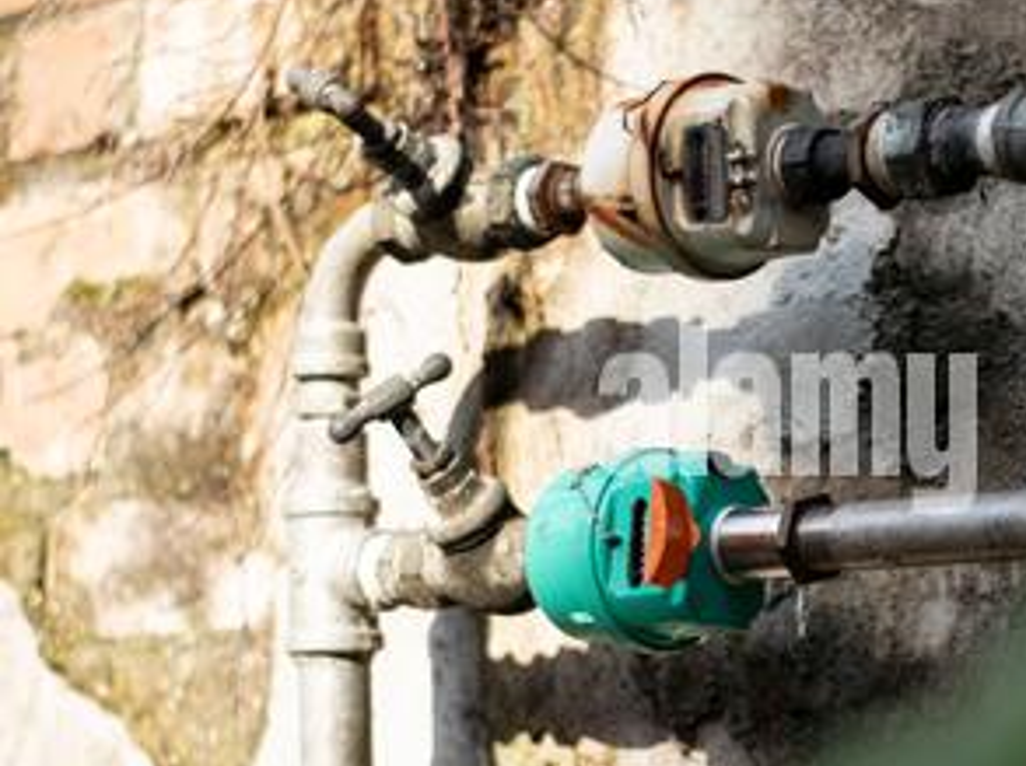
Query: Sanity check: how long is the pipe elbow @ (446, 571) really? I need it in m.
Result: About 0.07 m, I think.
